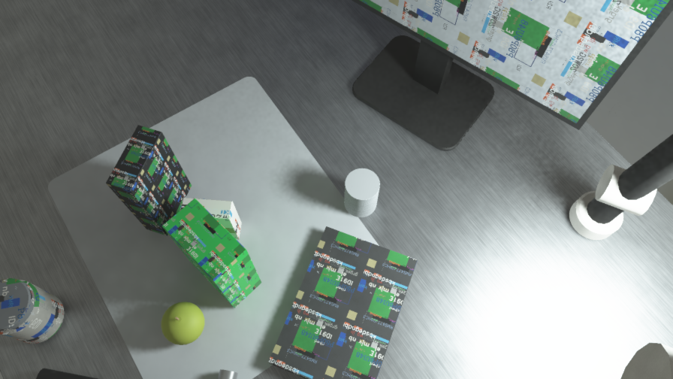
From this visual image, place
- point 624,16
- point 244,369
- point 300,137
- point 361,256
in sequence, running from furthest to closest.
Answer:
point 300,137
point 361,256
point 244,369
point 624,16

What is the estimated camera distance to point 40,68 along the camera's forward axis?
3.373 ft

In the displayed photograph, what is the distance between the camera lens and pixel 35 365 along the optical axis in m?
0.808

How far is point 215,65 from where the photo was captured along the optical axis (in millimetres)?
1032

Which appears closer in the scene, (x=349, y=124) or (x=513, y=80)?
(x=513, y=80)

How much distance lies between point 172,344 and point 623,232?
73.2cm

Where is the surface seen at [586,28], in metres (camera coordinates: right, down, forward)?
(0.308, -0.199, 0.680)

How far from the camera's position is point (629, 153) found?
1784 millimetres

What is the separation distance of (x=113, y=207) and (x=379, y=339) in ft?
1.584

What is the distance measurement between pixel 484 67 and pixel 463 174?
0.609ft

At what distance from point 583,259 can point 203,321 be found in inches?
23.50

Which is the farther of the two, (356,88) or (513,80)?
(356,88)

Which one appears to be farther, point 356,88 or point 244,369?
point 356,88

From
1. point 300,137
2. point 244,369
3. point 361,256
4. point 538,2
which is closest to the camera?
point 538,2

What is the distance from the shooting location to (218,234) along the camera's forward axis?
28.35 inches

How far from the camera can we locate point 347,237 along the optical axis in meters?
0.871

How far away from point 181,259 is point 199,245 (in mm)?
180

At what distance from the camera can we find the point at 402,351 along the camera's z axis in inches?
32.18

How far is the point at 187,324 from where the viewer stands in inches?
30.69

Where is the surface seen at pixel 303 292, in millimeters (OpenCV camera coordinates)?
(-49, 156, 834)

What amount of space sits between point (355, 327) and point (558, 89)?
0.450 m

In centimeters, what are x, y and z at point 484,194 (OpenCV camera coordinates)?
(24.8, 0.8, 92.3)

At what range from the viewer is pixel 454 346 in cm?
82.1
